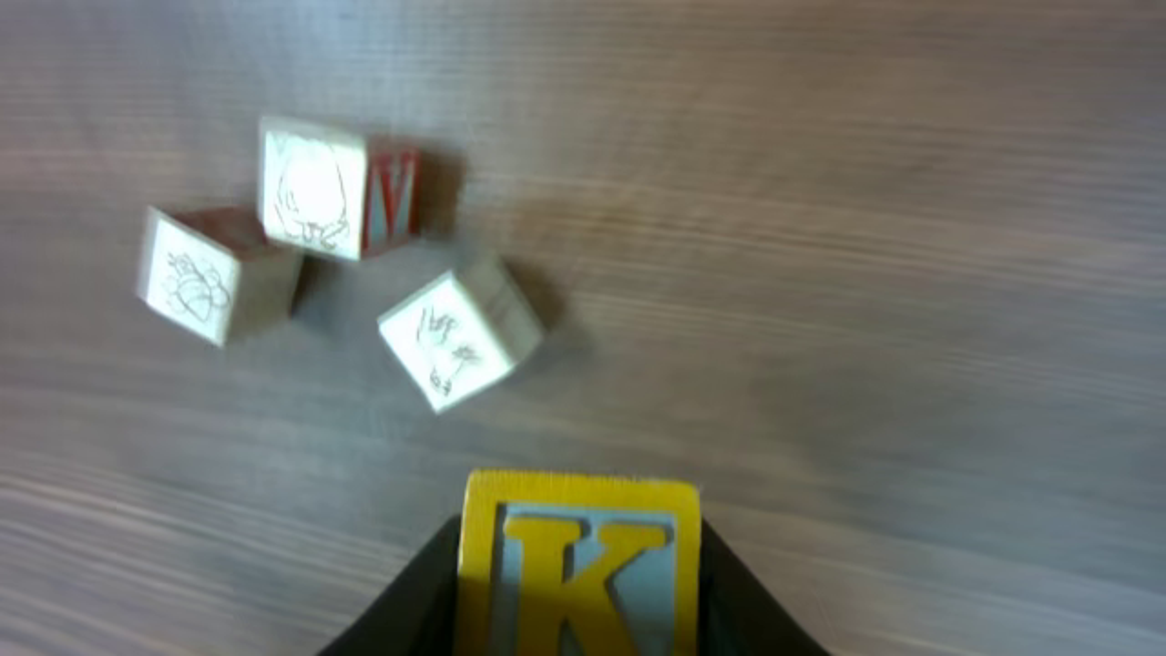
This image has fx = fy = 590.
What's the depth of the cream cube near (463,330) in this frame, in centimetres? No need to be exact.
The cream cube near (463,330) sits about 16 cm away.
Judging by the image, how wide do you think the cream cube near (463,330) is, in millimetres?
About 39 mm across.
